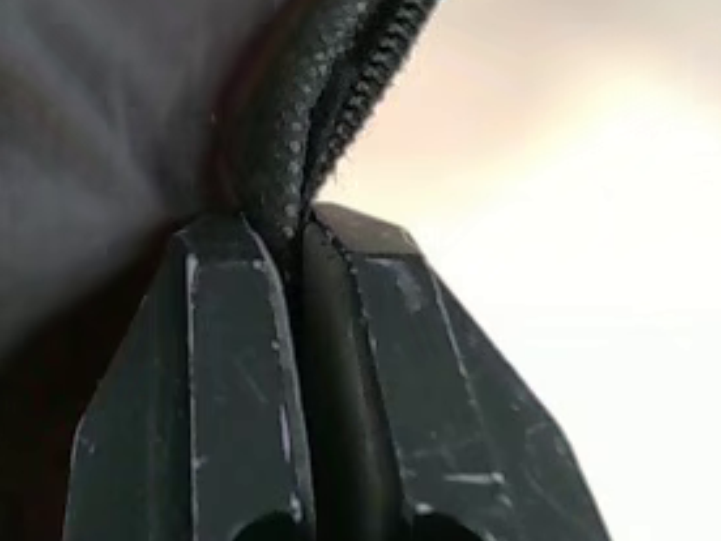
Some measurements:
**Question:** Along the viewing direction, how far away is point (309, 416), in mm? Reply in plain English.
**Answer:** The estimated depth of point (309, 416) from the camera is 76 millimetres.

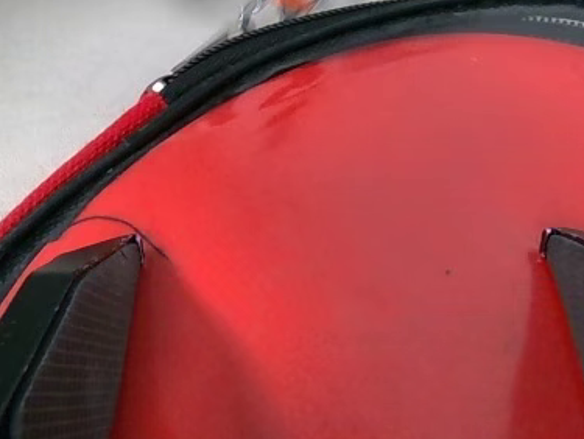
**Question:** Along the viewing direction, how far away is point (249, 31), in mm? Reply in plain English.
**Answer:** The estimated depth of point (249, 31) from the camera is 129 millimetres.

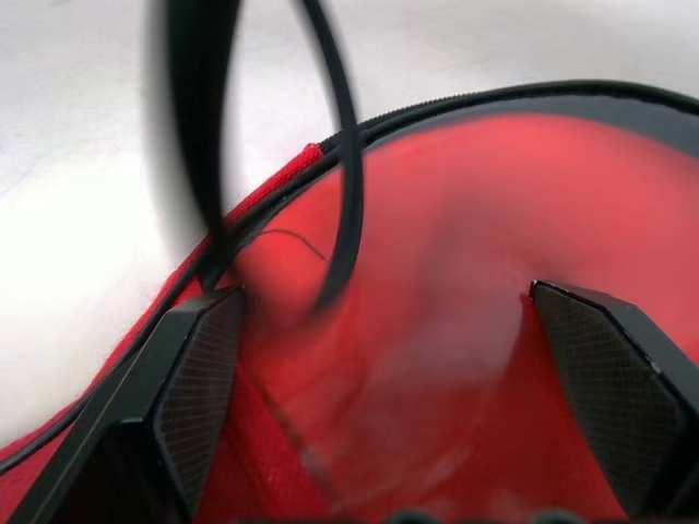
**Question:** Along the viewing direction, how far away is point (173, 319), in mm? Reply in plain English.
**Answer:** The estimated depth of point (173, 319) from the camera is 73 millimetres.

